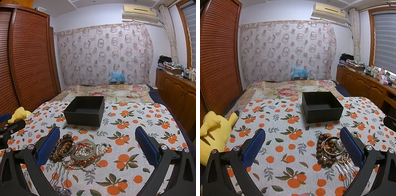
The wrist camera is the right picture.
depth from camera for the orange-print tablecloth @ column 285, row 136
258 millimetres

Could you tell me how far apart the spot at column 328, row 99 and the floral cover @ column 288, row 89 really are?
954 millimetres

Could you tell me how far apart the orange-print tablecloth @ column 285, row 136 and the spot at column 322, row 60 really are?
2169 millimetres

I need the actual distance from the spot at column 289, row 68 to the spot at column 273, row 163, not the on-screen one.
2124 millimetres

Say the depth of the floral cover @ column 288, row 89.
1306 millimetres

Estimate depth: the spot at column 328, row 99.
402 millimetres

Could you figure out which of the spot at column 273, row 163 and the spot at column 322, row 60 is farther away?
the spot at column 322, row 60

